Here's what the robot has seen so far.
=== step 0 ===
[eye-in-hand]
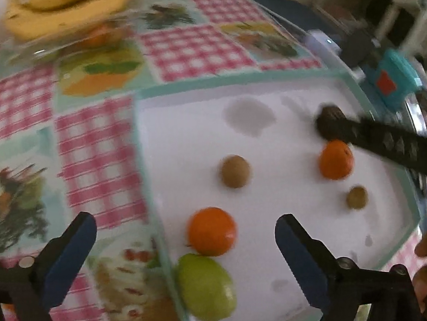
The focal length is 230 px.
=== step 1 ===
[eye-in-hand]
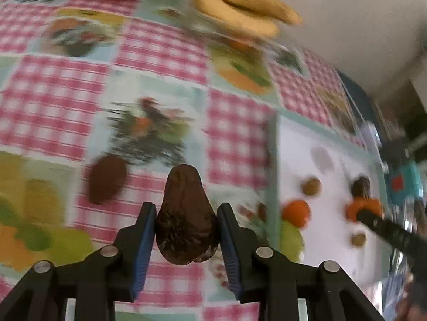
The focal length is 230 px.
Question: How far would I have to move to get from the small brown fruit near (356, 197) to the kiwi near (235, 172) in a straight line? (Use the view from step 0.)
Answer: Estimated: 13.2 cm.

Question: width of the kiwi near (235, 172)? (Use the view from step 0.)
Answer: Close to 2.5 cm.

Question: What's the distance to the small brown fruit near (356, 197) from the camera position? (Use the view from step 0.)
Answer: Looks like 17.0 cm.

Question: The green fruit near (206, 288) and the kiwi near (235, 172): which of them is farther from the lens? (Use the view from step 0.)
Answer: The kiwi is more distant.

